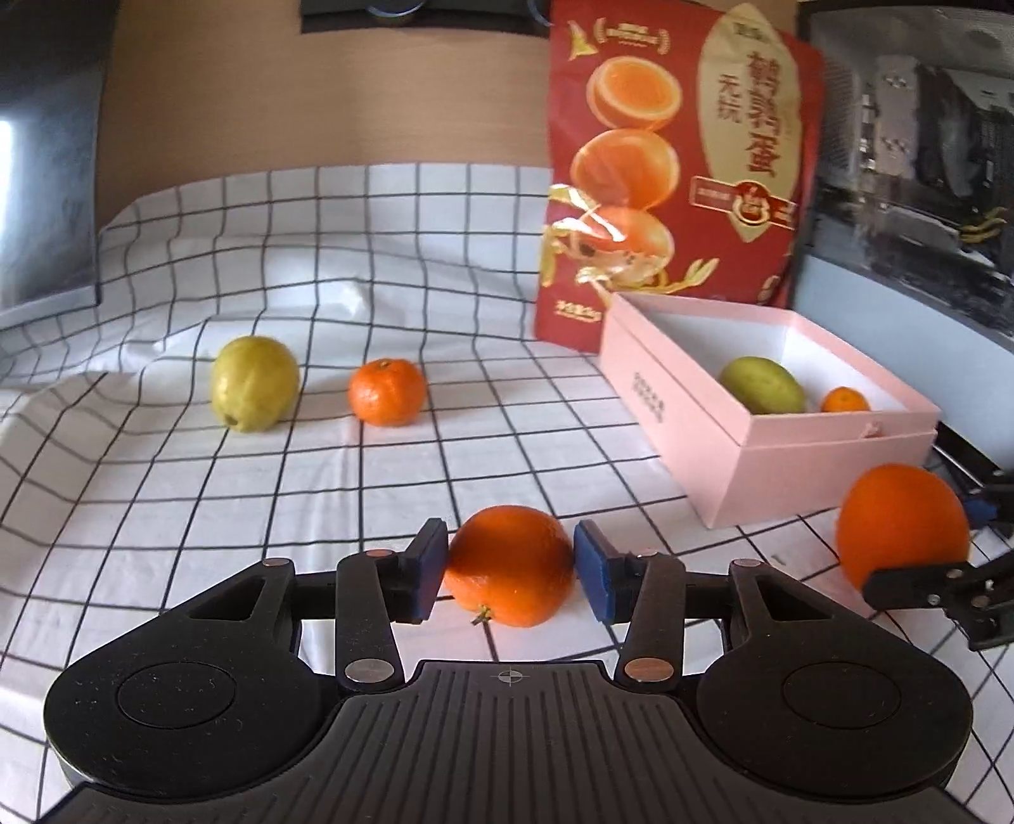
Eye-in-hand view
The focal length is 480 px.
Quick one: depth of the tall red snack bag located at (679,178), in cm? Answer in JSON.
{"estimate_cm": 34}
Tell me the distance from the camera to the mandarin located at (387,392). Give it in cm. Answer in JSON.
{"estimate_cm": 27}
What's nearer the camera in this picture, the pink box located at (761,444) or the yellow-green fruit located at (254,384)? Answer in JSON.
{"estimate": "pink box"}
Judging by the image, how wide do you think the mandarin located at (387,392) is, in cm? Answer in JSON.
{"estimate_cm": 5}
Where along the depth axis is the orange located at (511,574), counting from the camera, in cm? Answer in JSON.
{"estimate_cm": 13}
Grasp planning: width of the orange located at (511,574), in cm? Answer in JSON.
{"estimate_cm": 4}
